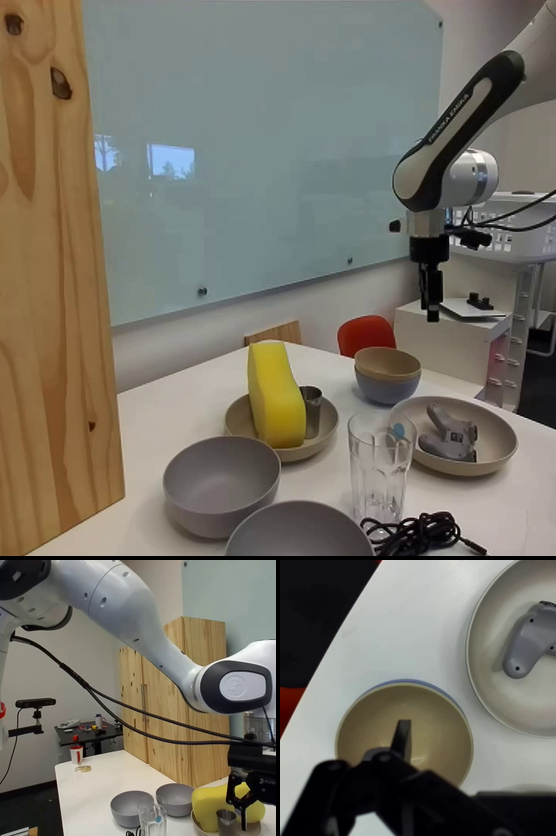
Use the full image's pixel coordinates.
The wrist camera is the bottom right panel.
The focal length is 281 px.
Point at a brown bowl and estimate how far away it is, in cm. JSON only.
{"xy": [437, 725], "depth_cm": 36.0}
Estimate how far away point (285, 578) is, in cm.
64.9
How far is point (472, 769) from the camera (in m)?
0.416
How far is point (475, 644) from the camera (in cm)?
34.3
